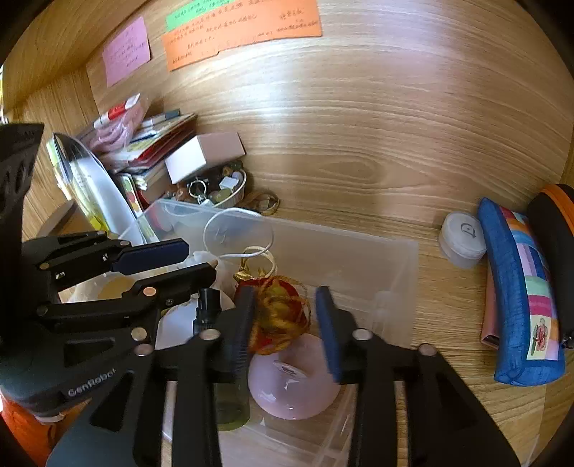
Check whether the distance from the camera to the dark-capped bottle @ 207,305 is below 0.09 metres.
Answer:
no
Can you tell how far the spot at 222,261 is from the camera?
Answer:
18.8 centimetres
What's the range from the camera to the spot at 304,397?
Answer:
10.3 centimetres
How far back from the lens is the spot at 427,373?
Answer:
5.3 centimetres
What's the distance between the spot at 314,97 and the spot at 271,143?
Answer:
8.0 centimetres
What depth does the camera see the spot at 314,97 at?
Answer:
19.5 centimetres
